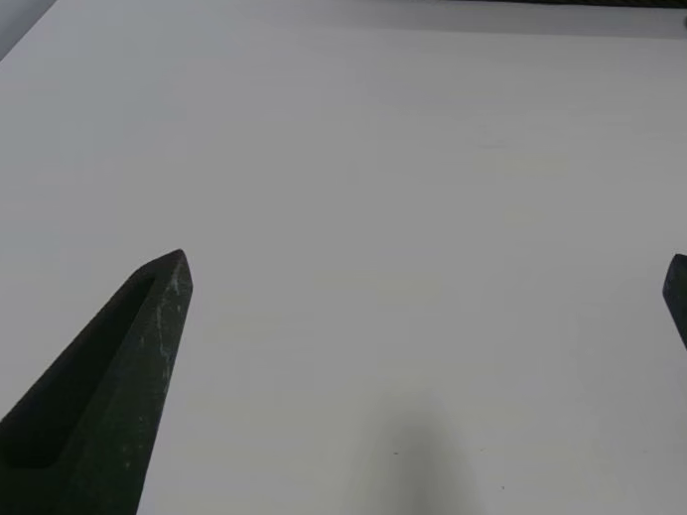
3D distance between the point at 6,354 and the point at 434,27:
312 millimeters
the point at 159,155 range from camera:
311 millimeters
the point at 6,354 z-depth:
224 millimeters
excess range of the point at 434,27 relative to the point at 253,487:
226 millimeters
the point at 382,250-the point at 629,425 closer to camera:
the point at 629,425
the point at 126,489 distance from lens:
88 millimeters
